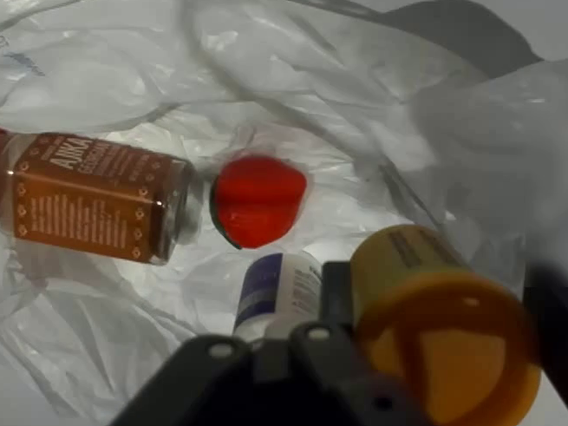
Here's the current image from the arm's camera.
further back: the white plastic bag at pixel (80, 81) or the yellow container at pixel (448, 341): white plastic bag
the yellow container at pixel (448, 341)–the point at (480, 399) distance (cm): 1.9
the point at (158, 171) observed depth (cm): 31.4
